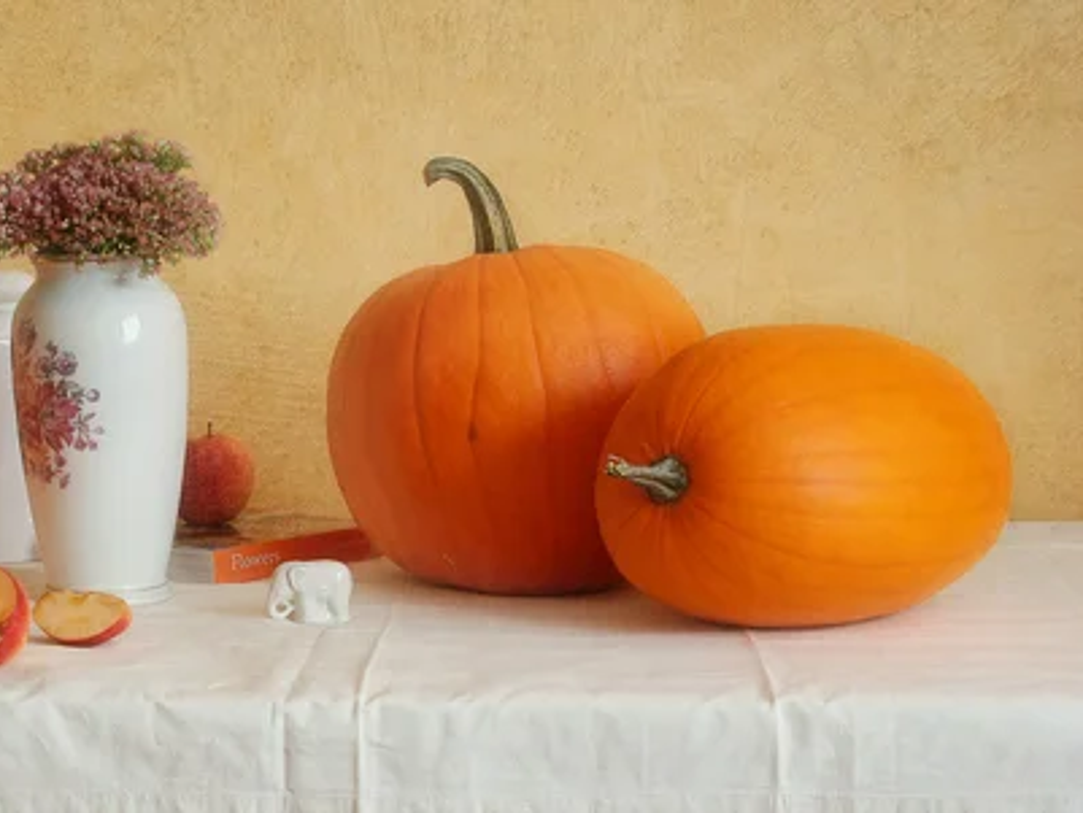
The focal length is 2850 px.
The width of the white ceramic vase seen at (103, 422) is 0.1 metres.
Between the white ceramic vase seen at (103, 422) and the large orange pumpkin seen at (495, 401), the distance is 0.2 metres.
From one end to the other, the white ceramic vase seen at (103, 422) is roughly 0.2 metres.
